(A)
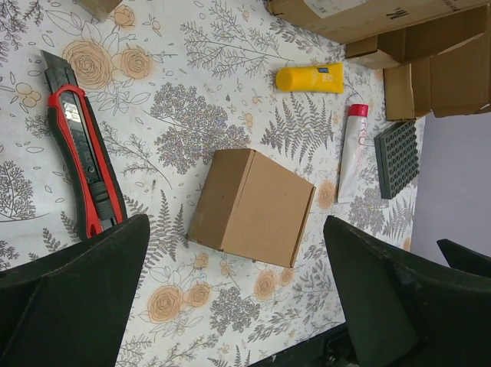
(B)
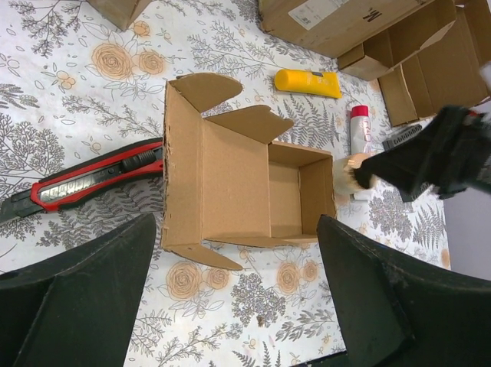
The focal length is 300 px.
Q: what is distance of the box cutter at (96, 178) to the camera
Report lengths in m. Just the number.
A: 0.267
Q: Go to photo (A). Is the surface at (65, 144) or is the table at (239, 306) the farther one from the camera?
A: table at (239, 306)
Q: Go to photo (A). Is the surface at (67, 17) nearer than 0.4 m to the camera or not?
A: yes
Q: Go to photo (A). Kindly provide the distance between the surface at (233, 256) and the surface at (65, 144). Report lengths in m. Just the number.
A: 0.220
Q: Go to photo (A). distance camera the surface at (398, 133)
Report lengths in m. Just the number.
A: 0.572
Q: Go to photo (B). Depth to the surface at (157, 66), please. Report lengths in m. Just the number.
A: 0.333
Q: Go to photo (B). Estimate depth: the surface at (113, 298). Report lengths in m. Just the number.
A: 0.101
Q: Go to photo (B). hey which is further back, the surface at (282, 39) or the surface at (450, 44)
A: surface at (450, 44)
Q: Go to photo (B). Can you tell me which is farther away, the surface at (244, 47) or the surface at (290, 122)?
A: surface at (244, 47)
